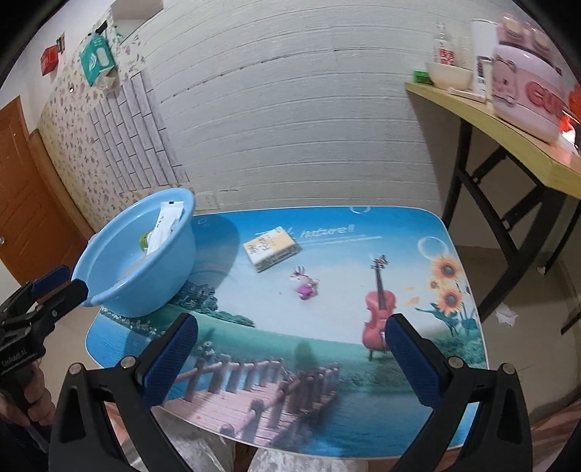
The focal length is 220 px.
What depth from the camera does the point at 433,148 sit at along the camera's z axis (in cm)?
57.2

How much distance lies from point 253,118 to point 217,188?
375 mm

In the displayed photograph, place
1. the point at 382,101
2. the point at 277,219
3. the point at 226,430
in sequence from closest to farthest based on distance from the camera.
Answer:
the point at 226,430
the point at 277,219
the point at 382,101

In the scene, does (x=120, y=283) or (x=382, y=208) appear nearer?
(x=120, y=283)

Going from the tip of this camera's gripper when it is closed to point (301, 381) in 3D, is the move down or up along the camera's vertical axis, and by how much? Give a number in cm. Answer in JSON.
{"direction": "down", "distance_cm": 8.9}

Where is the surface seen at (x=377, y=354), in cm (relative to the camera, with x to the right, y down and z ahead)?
(8.4, 10.3, 19.0)

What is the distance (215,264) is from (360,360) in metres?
0.24

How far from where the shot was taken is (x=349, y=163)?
2.322 ft

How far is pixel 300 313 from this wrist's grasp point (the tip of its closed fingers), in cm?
11.9

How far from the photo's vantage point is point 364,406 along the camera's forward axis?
0.15 m

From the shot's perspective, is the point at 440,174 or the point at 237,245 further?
the point at 440,174

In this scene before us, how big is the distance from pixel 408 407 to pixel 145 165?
1.27 meters

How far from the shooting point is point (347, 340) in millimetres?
208

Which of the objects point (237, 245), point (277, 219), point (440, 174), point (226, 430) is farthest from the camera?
point (440, 174)

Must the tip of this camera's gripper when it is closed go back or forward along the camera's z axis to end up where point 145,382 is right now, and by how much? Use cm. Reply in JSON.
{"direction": "back", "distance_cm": 7.5}

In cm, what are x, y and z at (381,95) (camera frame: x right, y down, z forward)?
(26.9, -46.1, 50.7)

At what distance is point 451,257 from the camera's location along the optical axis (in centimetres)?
25.3

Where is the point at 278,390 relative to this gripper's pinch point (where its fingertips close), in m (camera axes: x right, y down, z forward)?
(-0.013, 0.098, 0.052)

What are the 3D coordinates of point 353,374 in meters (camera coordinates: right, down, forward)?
(0.059, 0.118, 0.180)

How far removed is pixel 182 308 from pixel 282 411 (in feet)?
0.62

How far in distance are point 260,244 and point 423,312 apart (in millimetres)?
225

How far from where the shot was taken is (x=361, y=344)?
0.661 feet

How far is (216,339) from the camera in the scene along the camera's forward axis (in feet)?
0.76

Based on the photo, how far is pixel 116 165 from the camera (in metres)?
0.92

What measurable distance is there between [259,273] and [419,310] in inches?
8.12

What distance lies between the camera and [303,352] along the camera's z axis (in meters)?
0.21

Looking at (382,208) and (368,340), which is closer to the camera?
(368,340)
